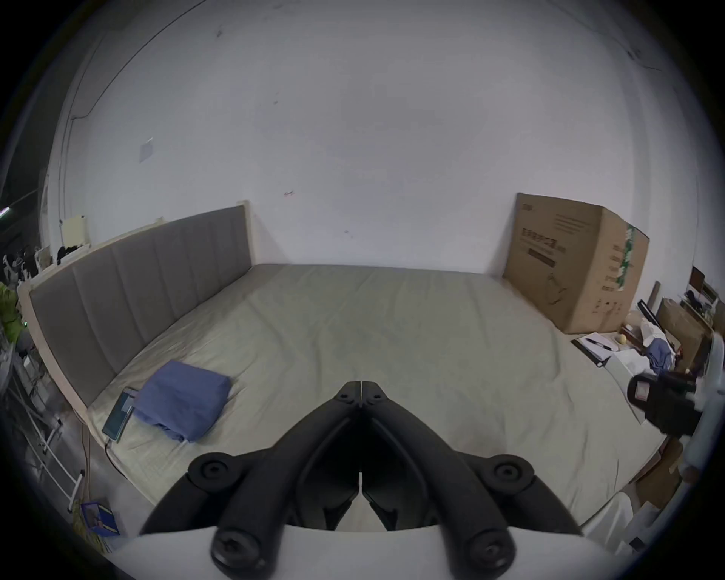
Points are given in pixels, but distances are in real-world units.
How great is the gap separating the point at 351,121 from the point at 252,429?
1237 millimetres

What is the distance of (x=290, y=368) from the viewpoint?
46.7 cm

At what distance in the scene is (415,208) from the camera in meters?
1.02

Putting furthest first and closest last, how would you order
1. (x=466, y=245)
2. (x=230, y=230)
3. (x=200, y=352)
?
(x=466, y=245) > (x=230, y=230) > (x=200, y=352)

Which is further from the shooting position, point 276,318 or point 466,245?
point 466,245

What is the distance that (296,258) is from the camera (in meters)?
1.19

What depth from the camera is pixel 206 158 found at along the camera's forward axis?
3.072ft

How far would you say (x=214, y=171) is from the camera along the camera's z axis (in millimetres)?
978

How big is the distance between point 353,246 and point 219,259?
687 millimetres

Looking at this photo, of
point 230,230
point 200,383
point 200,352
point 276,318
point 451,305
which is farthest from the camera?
point 230,230

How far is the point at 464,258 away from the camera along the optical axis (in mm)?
1105

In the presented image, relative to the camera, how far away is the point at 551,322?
0.64 m

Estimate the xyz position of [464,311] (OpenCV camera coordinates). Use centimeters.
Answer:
(37.0, 7.5, 72.6)

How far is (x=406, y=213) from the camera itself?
40.85 inches

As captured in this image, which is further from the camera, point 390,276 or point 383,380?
point 390,276

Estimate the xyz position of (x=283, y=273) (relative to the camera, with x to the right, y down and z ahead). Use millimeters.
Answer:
(-404, -87, 1033)

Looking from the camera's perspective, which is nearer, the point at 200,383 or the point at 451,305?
the point at 200,383

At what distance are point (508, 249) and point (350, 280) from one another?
933 mm

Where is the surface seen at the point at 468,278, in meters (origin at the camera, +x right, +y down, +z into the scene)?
(0.551, -0.067, 1.042)

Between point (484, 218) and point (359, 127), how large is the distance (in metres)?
0.80

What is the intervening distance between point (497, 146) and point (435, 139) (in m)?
0.35

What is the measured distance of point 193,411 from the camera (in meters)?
0.29

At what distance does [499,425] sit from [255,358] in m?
0.58
